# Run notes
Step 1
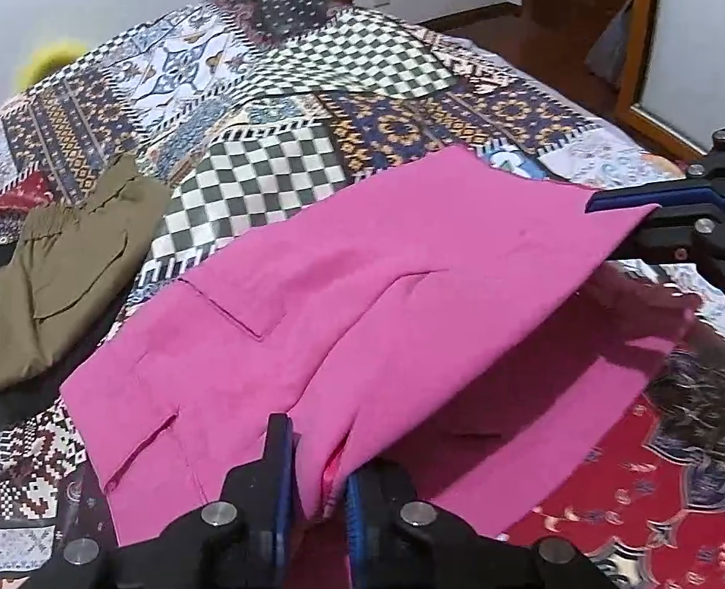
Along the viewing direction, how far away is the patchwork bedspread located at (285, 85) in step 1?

41.2 centimeters.

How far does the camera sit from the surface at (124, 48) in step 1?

59.1 centimeters.

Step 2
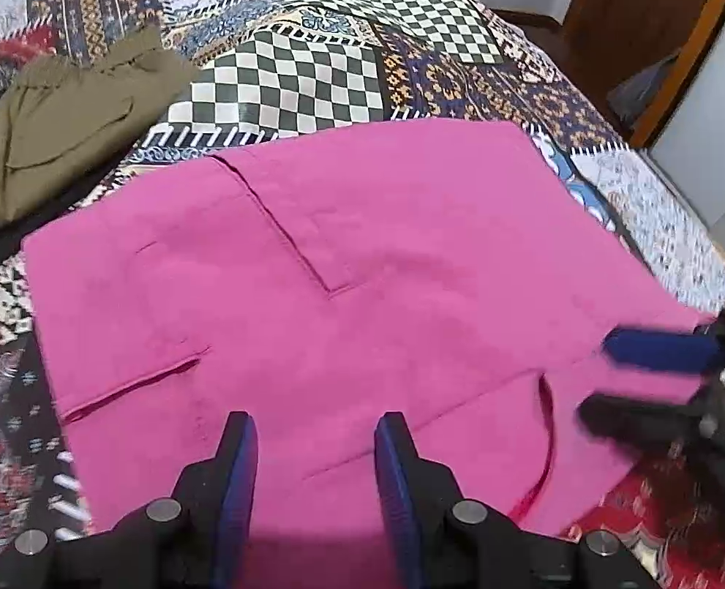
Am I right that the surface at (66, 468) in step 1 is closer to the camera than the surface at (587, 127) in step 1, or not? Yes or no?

Yes.

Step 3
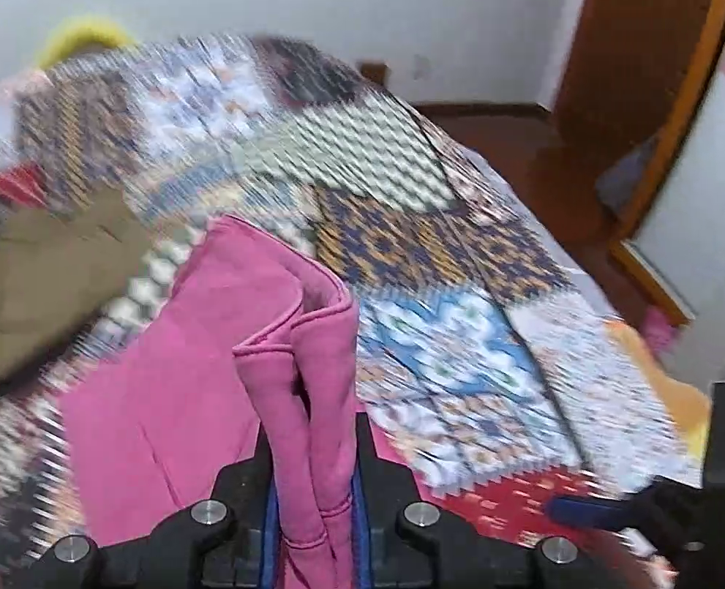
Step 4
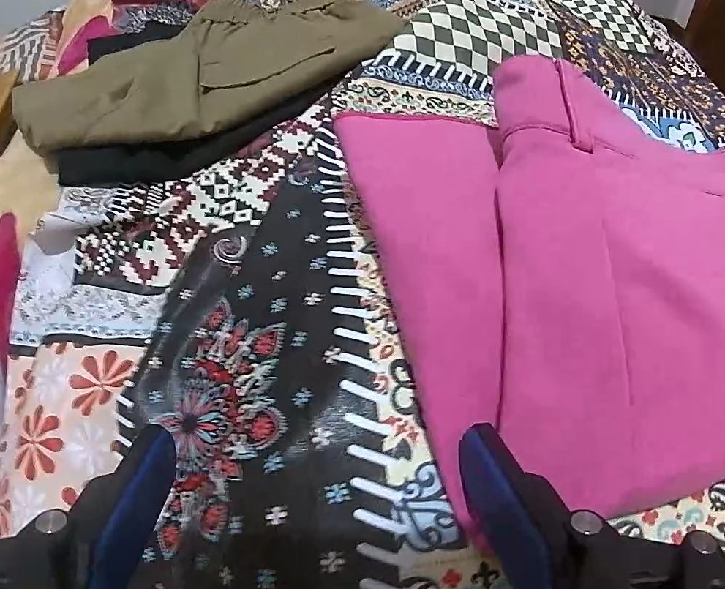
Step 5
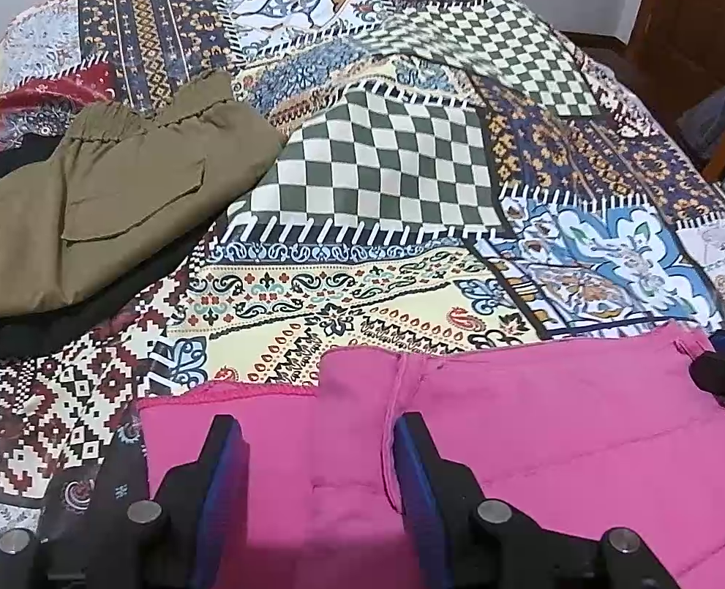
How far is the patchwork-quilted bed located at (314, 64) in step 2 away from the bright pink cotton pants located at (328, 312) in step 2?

23.2 centimeters.

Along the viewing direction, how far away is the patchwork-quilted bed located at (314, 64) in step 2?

29.7 centimeters.

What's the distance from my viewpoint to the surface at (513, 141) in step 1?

40.9 centimeters.

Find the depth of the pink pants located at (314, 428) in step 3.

8.8 centimeters.

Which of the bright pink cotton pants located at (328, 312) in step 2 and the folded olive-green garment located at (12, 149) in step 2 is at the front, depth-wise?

The bright pink cotton pants.

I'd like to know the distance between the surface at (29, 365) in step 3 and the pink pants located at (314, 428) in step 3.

35.8 centimeters.

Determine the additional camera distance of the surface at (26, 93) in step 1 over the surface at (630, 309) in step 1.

35.6 centimeters.

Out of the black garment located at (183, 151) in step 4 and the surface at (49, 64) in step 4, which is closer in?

The black garment located at (183, 151) in step 4.

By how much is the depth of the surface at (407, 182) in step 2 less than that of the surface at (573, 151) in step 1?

17.0 centimeters.

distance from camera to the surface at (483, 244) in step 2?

19.5 centimeters.

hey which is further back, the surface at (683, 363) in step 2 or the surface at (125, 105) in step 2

The surface at (125, 105) in step 2.

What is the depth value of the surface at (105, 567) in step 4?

6.0 centimeters.

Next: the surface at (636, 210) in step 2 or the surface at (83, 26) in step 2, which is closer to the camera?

The surface at (636, 210) in step 2.

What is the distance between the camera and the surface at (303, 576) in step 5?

9.6 centimeters.

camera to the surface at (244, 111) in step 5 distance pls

31.7 centimeters.

